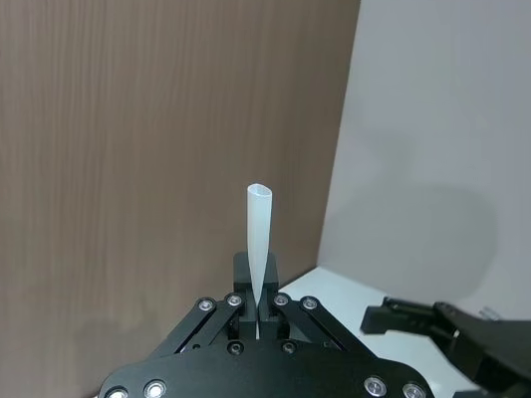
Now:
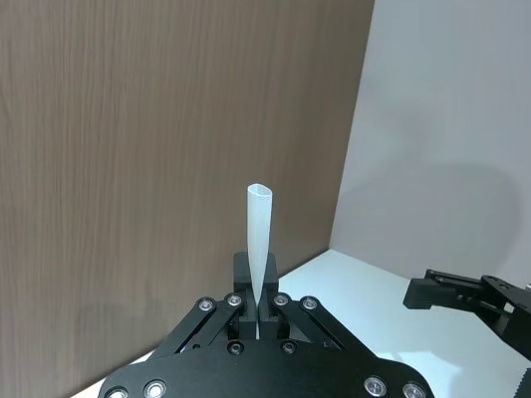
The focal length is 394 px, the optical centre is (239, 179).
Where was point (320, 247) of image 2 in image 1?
[308, 265]
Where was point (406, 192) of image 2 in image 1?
[390, 210]
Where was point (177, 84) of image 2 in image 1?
[163, 116]
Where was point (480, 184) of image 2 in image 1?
[459, 203]
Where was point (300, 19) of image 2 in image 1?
[282, 49]
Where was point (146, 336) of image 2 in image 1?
[135, 354]
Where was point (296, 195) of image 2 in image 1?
[282, 214]
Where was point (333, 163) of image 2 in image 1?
[319, 182]
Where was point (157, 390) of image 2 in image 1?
on the gripper
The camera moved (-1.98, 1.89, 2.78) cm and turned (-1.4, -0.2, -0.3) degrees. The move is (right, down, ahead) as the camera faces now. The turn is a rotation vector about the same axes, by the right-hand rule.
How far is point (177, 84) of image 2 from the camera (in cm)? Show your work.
Match in image 1: (163, 116)
Lens distortion: small
Without the rotation = (163, 116) rotated by (1.4, 0.2, 0.3) degrees = (164, 106)
Parallax in y = 106 − 84 = 22 px
Pixels from centre = 106 − 179 = -73 px
Depth = (focal length × move down − pixels from centre × move ahead) / parallax = (394 × 1.89 − (-73) × 2.78) / 22 = (744.66 − (-202.94)) / 22 = 947.6 / 22 = 43.1 cm
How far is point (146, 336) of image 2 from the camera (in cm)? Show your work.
Match in image 1: (135, 354)
Lens distortion: small
Without the rotation = (135, 354) rotated by (1.4, 0.2, 0.3) degrees = (137, 342)
Parallax in x = 137 − 146 = -9 px, too small to triangulate
Depth by eye ≈ 49.6 cm
